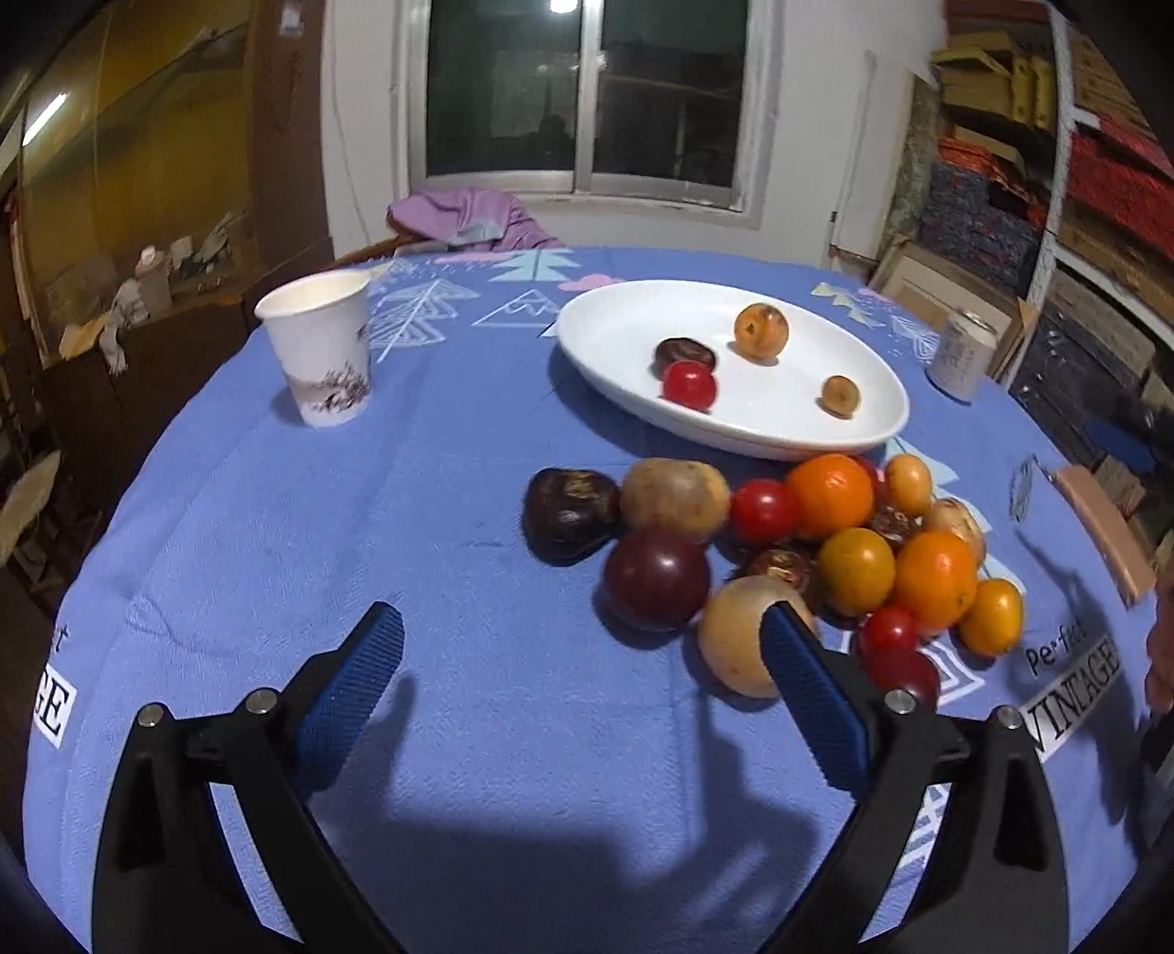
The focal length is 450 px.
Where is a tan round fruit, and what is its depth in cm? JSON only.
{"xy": [731, 617], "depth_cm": 13.9}
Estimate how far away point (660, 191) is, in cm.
125.9
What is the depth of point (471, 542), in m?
0.193
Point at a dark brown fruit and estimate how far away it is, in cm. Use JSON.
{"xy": [569, 508], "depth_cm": 18.5}
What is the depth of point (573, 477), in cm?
19.9
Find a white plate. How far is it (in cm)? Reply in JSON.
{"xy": [768, 415], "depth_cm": 27.0}
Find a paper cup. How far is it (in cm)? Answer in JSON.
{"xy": [315, 319], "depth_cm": 20.3}
